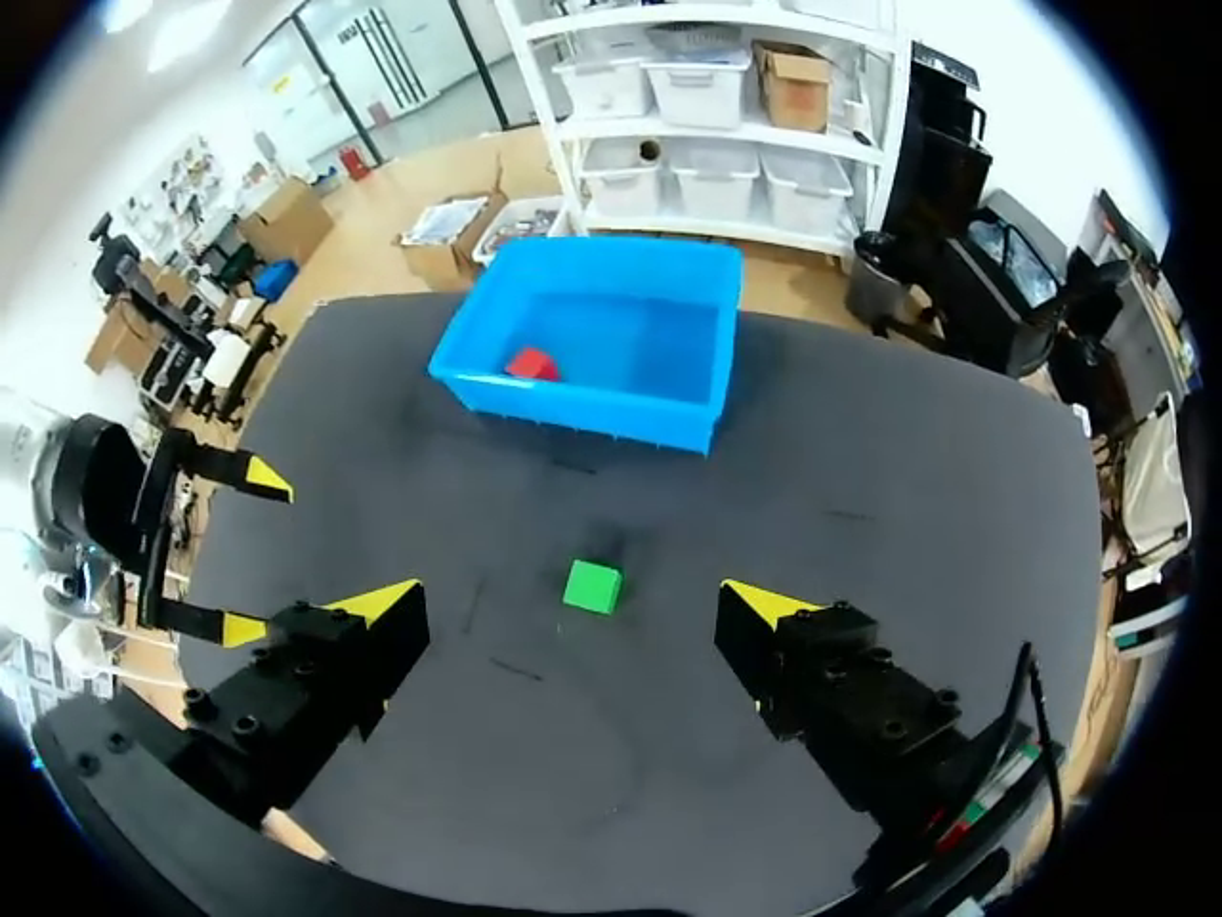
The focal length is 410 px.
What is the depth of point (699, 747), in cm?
20.5
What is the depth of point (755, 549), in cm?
25.7
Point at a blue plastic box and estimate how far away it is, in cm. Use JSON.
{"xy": [634, 316], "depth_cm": 36.5}
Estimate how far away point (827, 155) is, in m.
0.970
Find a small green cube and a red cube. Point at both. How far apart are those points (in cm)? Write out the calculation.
Small green cube: pixel (592, 591), depth ≈ 24.3 cm
Red cube: pixel (531, 363), depth ≈ 32.8 cm
Offset in the image plane ≈ 16.7 cm
Depth offset = 32.8 − 24.3 = 8.5 cm
Total distance = √(offset in the image plane² + depth offset²) = √(16.7² + 8.5²) = 18.7 cm
